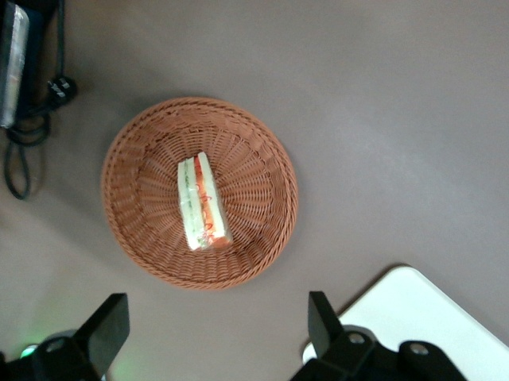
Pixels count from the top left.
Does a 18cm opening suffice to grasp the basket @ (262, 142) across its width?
No.
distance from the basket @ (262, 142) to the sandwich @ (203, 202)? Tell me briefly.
I get 12.0cm.
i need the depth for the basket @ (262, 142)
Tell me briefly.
I'd estimate 44.5cm.
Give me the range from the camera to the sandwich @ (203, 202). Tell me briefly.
43.6cm, roughly.
